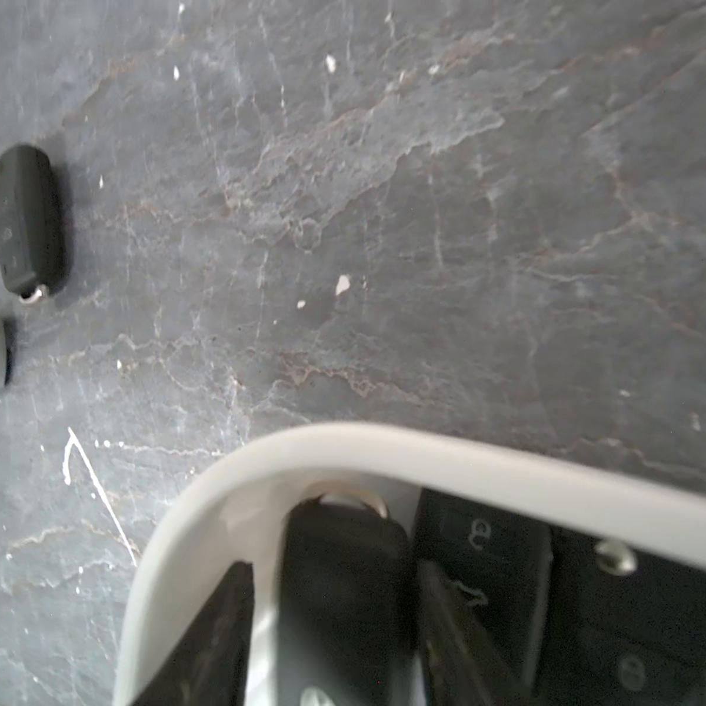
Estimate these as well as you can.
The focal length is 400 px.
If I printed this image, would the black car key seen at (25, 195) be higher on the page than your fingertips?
yes
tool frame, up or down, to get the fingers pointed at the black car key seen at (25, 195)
up
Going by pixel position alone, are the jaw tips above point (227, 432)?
no
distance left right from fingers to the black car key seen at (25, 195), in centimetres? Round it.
14 left
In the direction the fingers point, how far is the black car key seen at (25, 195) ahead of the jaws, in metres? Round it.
0.13
